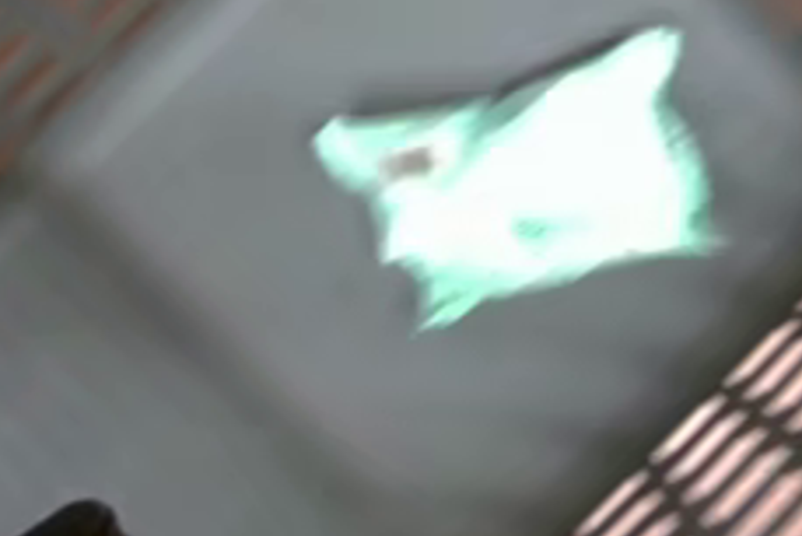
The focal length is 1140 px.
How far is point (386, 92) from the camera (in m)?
0.420
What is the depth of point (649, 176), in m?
0.415
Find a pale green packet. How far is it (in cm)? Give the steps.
Position in the image: (534, 183)
Edges: (381, 225), (691, 137)
Span in the image = √((691 - 381)² + (225 - 137)²) = 322 px
Actual span ≈ 11.8 cm
Distance = focal length × actual span / span in the image = 1140 × 11.8 / 322 = 41.8 cm
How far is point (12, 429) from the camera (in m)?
0.404
